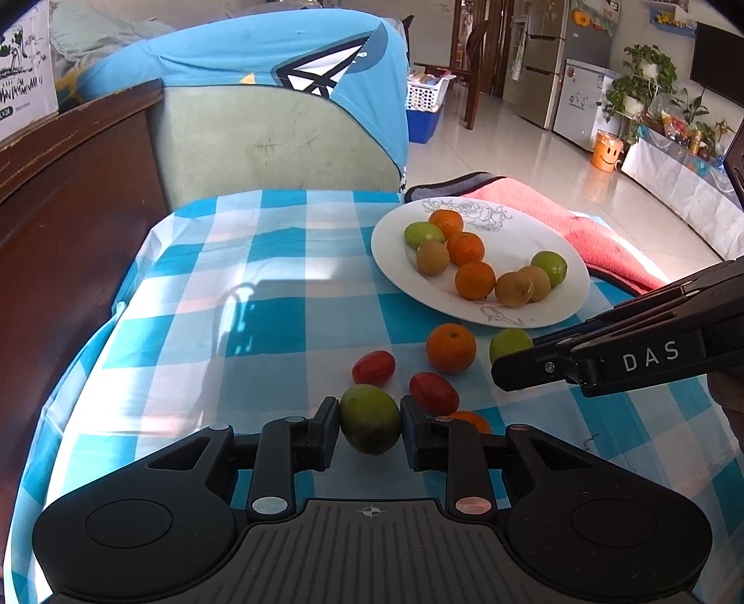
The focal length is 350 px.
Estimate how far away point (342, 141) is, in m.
0.373
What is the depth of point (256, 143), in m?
0.359
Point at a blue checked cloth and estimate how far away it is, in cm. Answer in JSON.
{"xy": [249, 305], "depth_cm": 25.8}
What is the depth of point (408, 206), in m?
0.351
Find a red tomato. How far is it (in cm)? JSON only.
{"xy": [373, 370], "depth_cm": 20.0}
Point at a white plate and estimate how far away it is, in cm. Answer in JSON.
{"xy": [512, 235], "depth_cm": 33.6}
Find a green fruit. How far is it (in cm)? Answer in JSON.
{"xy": [370, 422], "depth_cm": 13.6}
